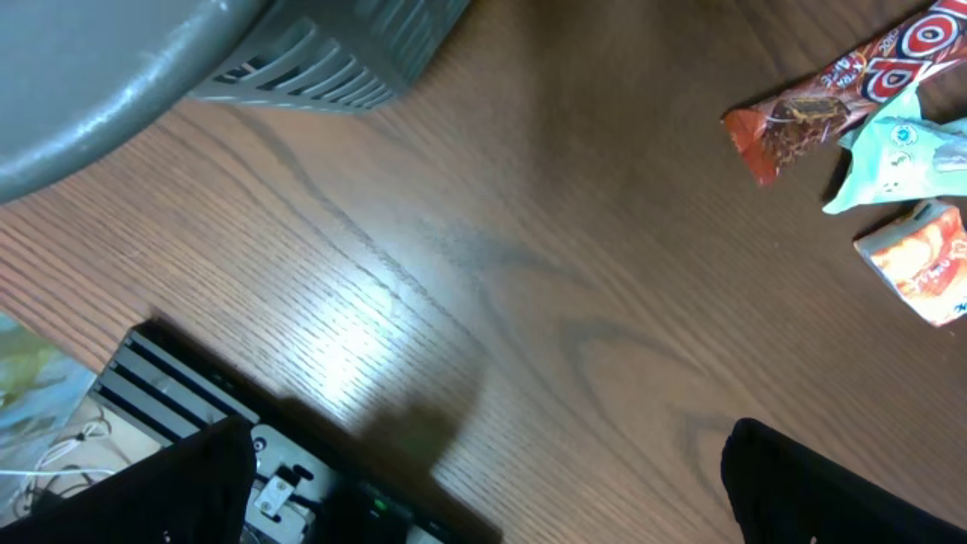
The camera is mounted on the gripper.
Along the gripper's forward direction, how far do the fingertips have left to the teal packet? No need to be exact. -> 21 centimetres or so.
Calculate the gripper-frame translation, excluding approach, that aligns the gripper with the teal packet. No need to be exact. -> That's 25 centimetres to the right and 0 centimetres up.
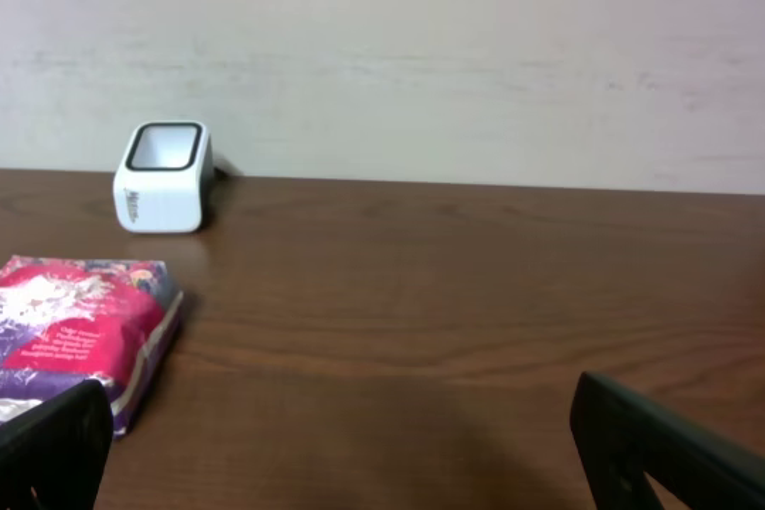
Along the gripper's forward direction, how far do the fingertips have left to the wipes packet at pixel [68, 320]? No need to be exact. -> 16 centimetres or so.
